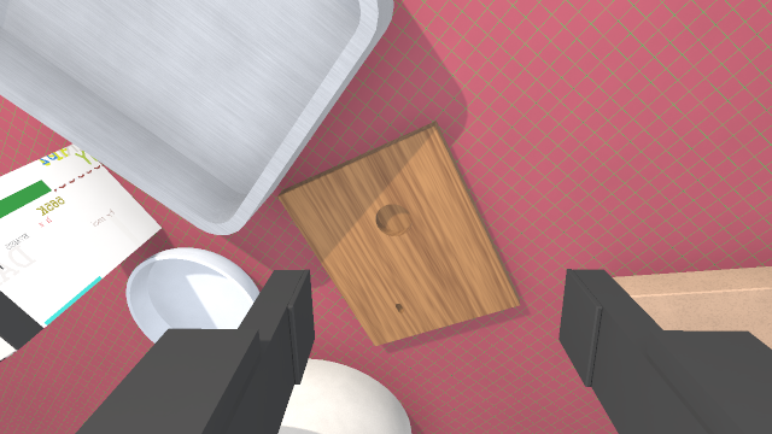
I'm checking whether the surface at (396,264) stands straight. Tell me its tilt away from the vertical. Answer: 90 deg
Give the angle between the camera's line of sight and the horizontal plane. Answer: 60 deg
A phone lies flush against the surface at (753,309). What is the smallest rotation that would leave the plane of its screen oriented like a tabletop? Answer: 0 deg
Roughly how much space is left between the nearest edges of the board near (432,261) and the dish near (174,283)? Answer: 6 cm
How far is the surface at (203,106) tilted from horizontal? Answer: 0 deg
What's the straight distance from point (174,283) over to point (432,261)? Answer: 21 cm
